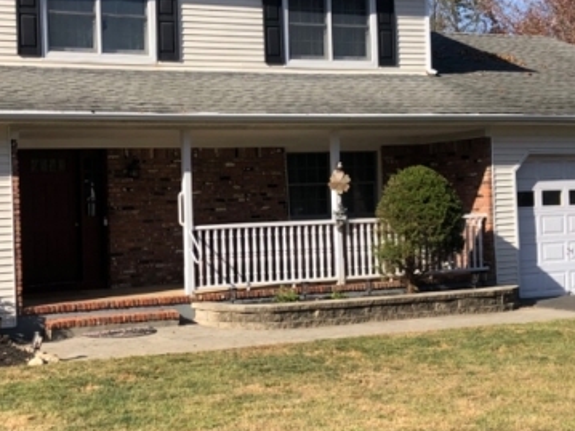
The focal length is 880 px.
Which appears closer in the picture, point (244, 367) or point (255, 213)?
point (244, 367)

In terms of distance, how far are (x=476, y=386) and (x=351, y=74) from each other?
7.92m

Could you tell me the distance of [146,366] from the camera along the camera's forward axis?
30.1ft

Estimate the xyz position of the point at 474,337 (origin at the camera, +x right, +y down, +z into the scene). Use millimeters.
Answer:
(2236, 1464, 10984)

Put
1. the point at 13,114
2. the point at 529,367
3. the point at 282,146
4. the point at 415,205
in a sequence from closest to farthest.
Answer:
1. the point at 529,367
2. the point at 13,114
3. the point at 415,205
4. the point at 282,146

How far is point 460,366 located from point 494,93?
24.3 ft

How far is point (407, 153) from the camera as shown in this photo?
54.4 ft

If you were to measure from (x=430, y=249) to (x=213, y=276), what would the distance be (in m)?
3.24

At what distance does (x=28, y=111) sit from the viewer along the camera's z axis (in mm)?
10964

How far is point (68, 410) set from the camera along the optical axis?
716cm

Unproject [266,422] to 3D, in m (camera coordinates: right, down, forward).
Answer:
(-0.17, 1.57, 6.77)

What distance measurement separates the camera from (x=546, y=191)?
50.2ft

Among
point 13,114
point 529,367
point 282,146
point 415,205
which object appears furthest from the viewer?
point 282,146

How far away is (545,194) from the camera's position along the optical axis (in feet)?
50.2

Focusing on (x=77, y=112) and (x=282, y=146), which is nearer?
(x=77, y=112)

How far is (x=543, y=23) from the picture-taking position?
3090 centimetres

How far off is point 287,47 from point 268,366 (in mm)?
6983

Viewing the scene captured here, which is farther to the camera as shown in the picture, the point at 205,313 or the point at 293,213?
the point at 293,213

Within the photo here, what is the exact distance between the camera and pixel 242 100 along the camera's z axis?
1288cm

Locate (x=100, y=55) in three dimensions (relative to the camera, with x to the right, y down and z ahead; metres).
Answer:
(-2.85, -2.44, 13.13)

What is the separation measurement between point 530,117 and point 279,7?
4.37 meters

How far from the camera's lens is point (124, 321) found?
1199cm

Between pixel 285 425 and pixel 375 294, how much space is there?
23.6 feet
